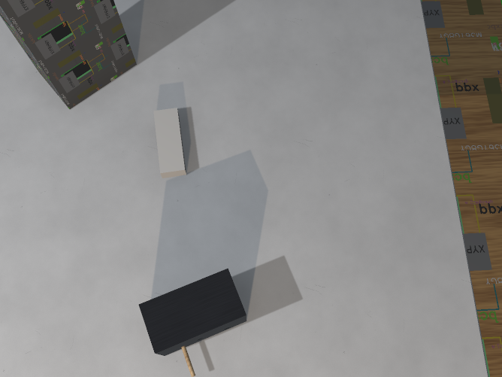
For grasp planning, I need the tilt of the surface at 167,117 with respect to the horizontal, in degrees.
0 deg
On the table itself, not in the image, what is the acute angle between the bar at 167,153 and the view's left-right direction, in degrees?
81 deg
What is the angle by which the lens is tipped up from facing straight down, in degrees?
19 deg
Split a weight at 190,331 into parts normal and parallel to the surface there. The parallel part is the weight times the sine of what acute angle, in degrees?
0 deg
